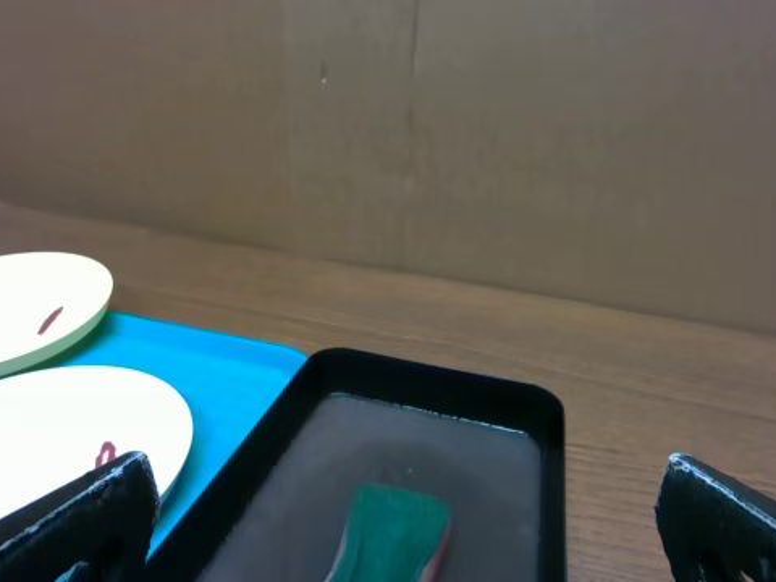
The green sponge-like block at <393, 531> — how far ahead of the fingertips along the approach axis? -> 12.2 cm
